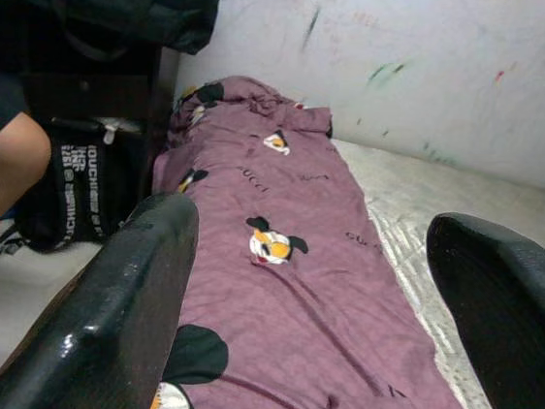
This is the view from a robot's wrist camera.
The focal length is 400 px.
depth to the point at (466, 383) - 0.612 metres
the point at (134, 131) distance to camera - 1.041 metres
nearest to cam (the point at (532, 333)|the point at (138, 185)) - The point at (532, 333)
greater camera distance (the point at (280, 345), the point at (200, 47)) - The point at (200, 47)
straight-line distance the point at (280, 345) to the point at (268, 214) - 0.326 metres
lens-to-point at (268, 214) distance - 0.829 metres
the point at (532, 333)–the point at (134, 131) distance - 1.081 metres
